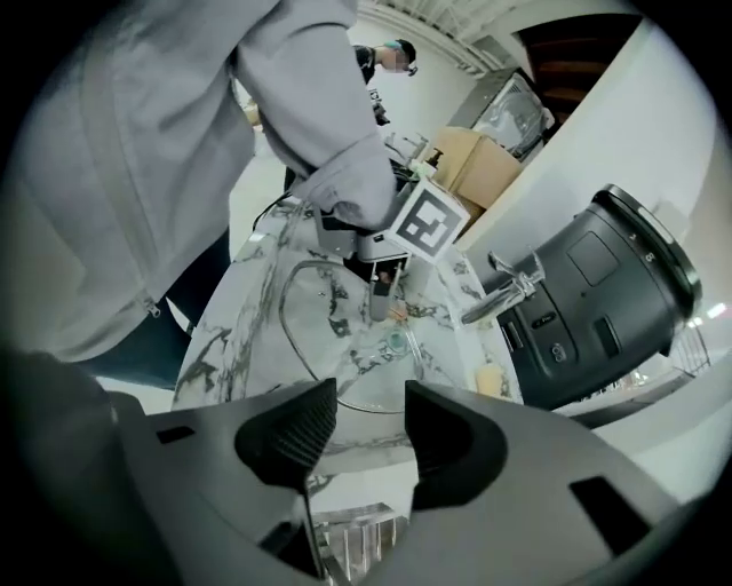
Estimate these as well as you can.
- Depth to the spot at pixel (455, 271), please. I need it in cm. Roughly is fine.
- About 44 cm
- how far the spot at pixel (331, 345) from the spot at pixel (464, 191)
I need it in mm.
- About 780 mm
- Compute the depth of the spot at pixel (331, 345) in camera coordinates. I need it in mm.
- About 320 mm
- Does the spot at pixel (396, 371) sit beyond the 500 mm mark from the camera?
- No
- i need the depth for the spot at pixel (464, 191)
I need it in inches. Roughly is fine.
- About 24 in
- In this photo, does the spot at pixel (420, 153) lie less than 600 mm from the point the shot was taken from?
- No
